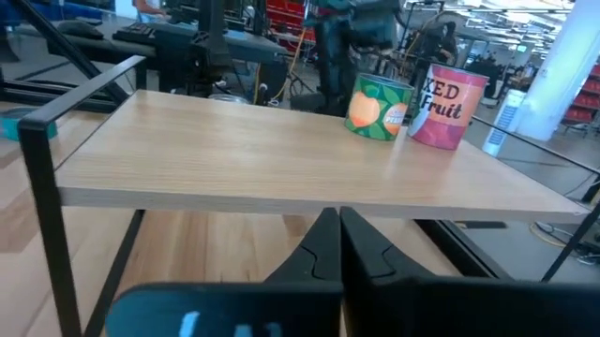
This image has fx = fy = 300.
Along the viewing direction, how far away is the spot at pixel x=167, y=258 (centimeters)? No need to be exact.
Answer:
33 cm
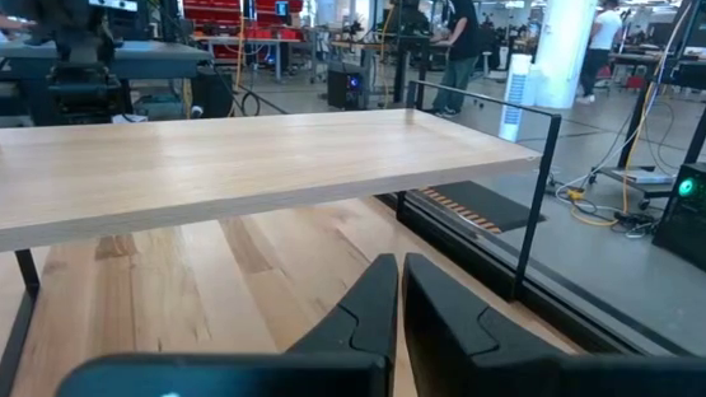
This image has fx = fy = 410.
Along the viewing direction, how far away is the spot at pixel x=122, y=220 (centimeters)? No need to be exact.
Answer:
22 cm
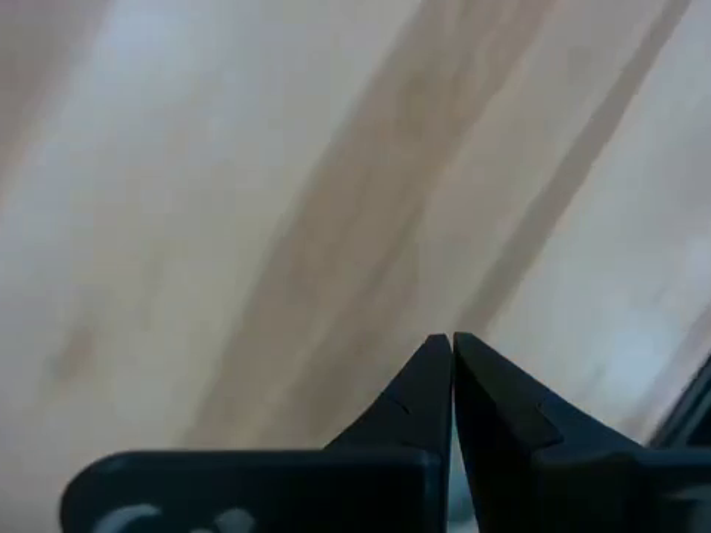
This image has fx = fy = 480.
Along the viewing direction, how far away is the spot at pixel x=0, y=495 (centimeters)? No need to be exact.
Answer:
20 cm
